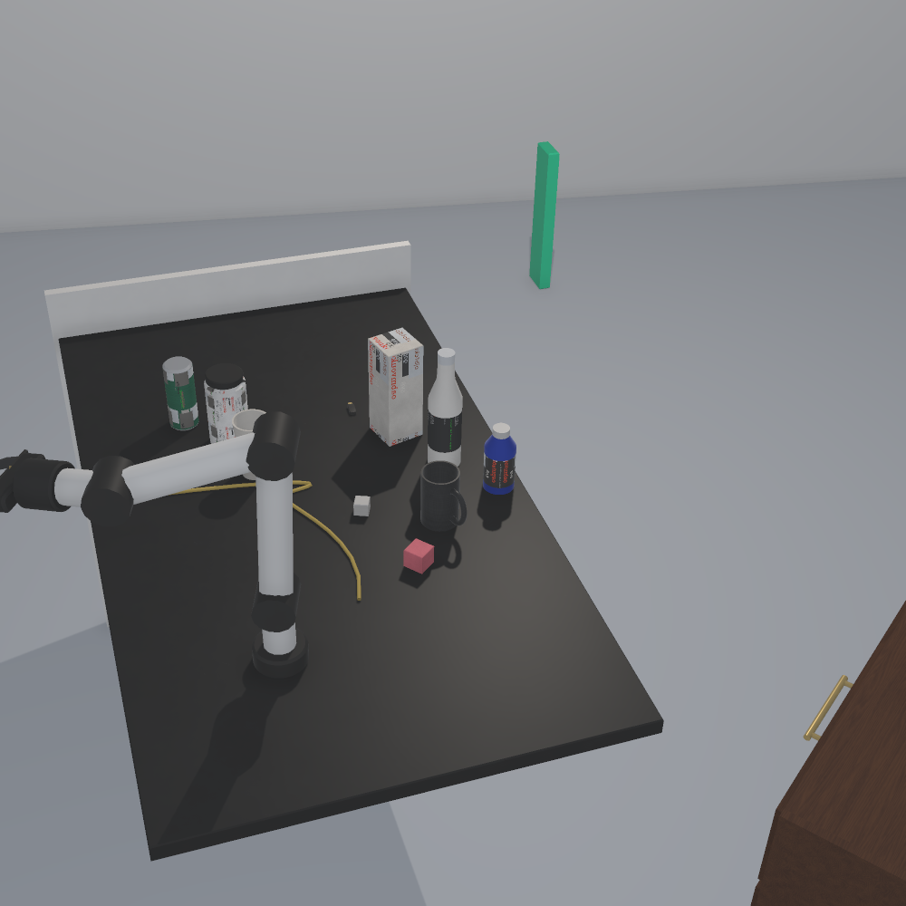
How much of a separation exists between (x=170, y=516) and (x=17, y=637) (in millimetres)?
1103

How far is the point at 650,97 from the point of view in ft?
16.07

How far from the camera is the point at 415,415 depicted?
242.7 centimetres

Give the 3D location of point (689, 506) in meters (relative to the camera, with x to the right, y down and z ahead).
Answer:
(0.642, 0.146, 3.603)

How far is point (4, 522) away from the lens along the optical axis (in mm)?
3491

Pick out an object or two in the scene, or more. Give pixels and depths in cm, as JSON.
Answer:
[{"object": "can", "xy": [180, 393], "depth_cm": 240.4}, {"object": "box", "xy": [395, 386], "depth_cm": 236.1}]

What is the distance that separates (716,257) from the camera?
186.19 inches

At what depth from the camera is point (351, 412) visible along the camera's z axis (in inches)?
98.64

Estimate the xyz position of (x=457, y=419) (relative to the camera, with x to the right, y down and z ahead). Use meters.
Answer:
(0.009, -0.058, 2.325)

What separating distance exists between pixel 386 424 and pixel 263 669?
0.60 m

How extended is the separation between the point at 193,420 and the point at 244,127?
250.2 cm

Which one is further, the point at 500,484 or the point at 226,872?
the point at 226,872

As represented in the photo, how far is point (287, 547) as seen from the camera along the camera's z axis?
1845 millimetres

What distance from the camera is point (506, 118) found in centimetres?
484.5

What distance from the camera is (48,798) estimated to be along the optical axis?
2.78m

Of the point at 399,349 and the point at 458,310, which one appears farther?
the point at 458,310

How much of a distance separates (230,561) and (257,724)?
1.172ft

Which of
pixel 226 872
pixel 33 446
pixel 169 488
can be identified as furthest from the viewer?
pixel 33 446
